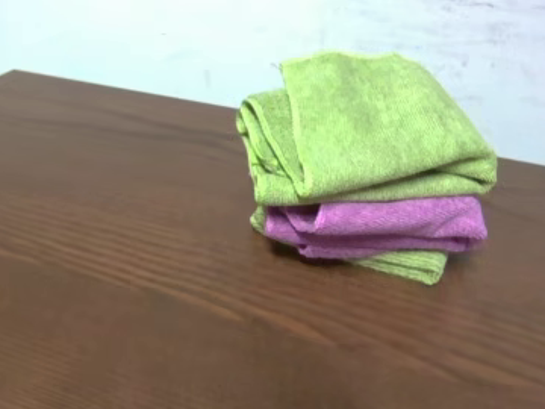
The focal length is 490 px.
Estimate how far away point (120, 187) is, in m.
0.456
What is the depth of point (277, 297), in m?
0.350
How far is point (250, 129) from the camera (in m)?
0.336
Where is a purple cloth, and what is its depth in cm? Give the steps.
Pixel: (336, 231)
Endpoints: (267, 234), (483, 223)
Size in pixels = sqrt((483 - 267)^2 + (234 - 223)^2) = 216 px
Physical size: about 14.8 cm
Depth = focal length * physical size / size in pixels = 490 * 14.8 / 216 = 33.6 cm
